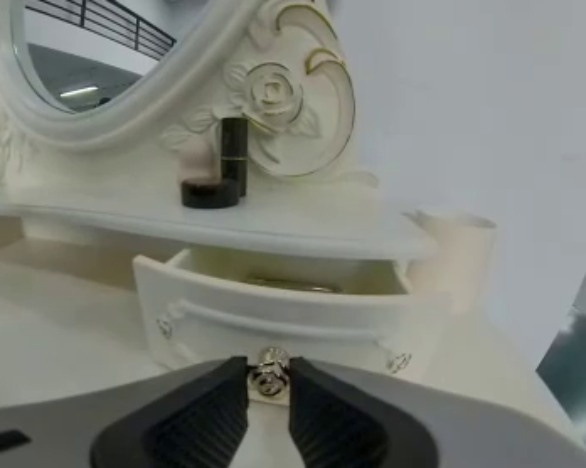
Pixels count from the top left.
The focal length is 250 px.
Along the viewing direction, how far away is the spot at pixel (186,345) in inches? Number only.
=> 5.0
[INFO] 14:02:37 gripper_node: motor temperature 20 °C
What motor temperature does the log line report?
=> 20 °C
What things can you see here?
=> I can see a gripper, an open drawer with a knob, a mirror, a few cosmetics-like items and a cream cylindrical container.
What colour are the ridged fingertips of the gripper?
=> They are black.
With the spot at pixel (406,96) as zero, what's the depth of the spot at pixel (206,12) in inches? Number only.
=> -1.9
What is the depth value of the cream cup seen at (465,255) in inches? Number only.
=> 7.4
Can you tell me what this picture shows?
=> A gripper is at the knob of an open drawer on an ornate dressing table with a mirror and a few small items on its shelf.
